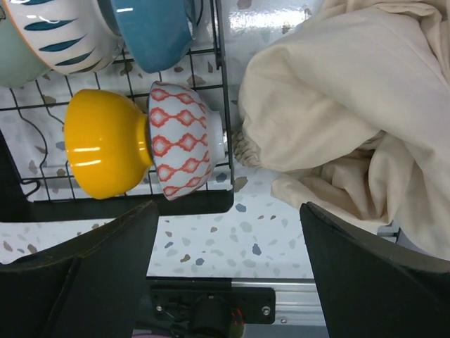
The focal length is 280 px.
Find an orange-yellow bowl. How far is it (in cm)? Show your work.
Position in the image: (105, 126)
Endpoints: (102, 91), (113, 196)
Size in the image = sqrt((113 - 102)^2 + (196 - 91)^2) = 106 px
True size ≈ 9.9 cm
Distance = focal length * true size / size in the image = 280 * 9.9 / 106 = 26.2 cm
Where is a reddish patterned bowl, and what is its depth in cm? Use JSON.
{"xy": [186, 132], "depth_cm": 22.7}
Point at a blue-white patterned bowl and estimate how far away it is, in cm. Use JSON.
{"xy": [67, 33], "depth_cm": 20.4}
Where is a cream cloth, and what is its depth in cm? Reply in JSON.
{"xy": [346, 100], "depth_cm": 20.8}
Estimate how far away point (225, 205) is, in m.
0.31
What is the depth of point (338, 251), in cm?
9.7
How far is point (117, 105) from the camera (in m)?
0.25
